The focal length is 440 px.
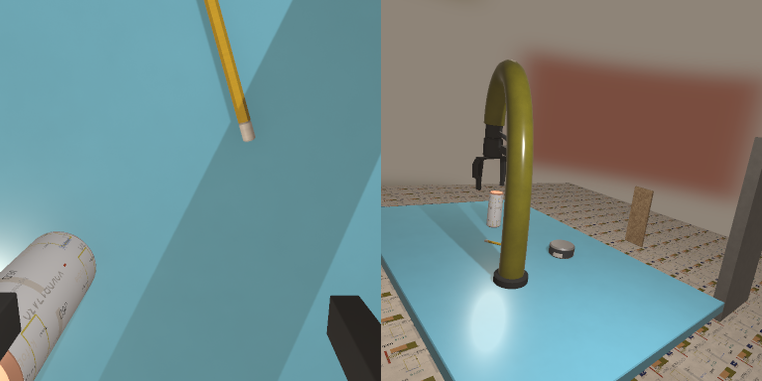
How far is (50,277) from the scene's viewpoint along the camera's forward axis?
266 mm

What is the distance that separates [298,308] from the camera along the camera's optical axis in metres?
0.333

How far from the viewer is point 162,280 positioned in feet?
1.096

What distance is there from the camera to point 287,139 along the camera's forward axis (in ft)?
0.983

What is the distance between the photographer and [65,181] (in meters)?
0.318

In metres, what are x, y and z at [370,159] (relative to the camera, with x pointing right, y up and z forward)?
(0.122, 0.021, 0.299)

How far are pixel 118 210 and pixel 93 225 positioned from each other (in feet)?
0.075

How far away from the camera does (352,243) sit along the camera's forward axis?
1.038ft

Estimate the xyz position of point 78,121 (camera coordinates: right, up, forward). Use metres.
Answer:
(-0.077, 0.047, 0.306)

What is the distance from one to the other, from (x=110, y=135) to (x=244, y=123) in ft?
0.303

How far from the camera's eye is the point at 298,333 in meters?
0.339

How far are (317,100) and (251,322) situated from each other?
171 mm

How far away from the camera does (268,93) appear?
0.292 m

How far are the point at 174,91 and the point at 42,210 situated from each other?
12.9 centimetres

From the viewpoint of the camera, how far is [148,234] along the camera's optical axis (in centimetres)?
32.5

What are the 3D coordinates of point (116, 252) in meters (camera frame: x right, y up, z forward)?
(-0.055, -0.046, 0.330)
